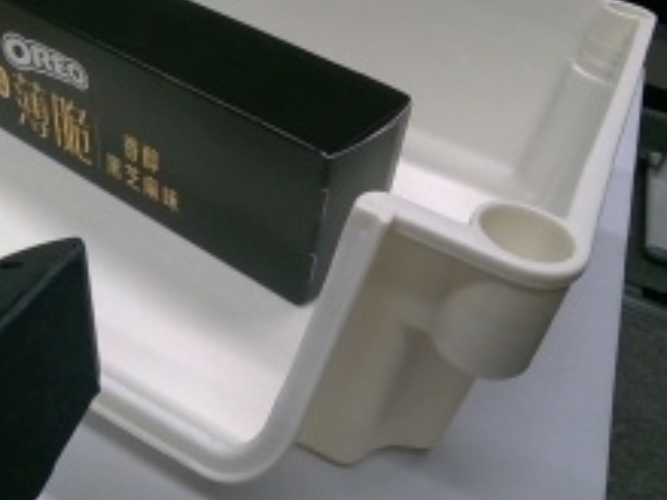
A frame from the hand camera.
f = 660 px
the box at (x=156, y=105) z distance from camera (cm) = 18.9
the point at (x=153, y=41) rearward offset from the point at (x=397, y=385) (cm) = 5.8
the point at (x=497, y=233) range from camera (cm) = 11.0
